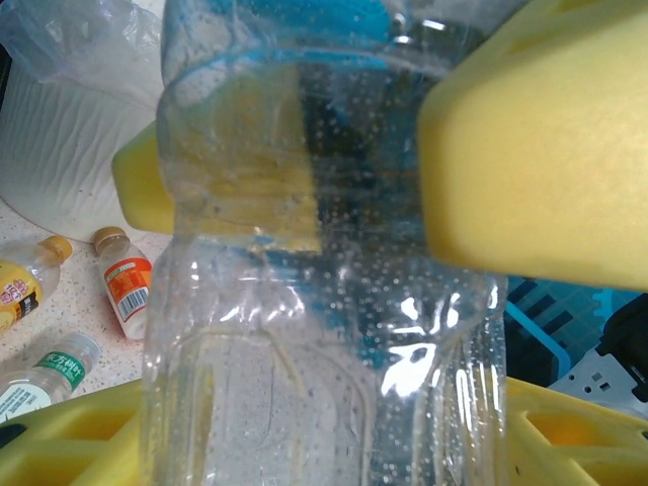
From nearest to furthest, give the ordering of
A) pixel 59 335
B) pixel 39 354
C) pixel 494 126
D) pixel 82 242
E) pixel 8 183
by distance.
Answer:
pixel 494 126 → pixel 39 354 → pixel 59 335 → pixel 8 183 → pixel 82 242

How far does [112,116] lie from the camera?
40.5 cm

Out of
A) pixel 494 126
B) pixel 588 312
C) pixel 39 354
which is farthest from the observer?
pixel 588 312

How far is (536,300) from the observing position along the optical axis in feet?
2.199

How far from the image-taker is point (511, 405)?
2.78 inches

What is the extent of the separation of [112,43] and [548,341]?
2.457ft

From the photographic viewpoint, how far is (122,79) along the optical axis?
38.0 centimetres

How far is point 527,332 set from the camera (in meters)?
0.687

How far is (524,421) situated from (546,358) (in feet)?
2.396

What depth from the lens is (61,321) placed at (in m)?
0.415

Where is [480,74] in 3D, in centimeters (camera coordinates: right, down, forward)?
(1.4, -1.5, 3.4)

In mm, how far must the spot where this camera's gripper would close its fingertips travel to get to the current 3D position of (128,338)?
419

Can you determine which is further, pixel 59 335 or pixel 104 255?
pixel 104 255

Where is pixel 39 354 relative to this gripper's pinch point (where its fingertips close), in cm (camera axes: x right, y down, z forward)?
(-27.7, 7.5, 28.5)

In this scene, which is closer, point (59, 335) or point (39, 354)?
point (39, 354)

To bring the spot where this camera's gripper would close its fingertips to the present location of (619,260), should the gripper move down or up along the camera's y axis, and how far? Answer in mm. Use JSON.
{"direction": "up", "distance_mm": 32}

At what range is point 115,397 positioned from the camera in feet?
0.239

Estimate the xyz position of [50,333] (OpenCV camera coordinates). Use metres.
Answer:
(-0.281, 0.093, 0.399)

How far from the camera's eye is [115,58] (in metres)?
0.363

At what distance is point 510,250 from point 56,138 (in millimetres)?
500

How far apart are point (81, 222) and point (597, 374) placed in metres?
0.596

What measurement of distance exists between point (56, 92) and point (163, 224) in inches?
16.51

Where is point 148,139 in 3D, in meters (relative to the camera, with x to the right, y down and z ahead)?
(-0.034, -0.020, 0.077)

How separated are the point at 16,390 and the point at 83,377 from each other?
64 millimetres

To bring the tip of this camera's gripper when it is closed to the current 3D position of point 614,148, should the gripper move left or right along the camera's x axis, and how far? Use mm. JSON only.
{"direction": "right", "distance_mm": 24}

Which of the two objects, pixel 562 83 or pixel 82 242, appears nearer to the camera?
pixel 562 83

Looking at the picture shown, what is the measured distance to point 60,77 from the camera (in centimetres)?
37.9
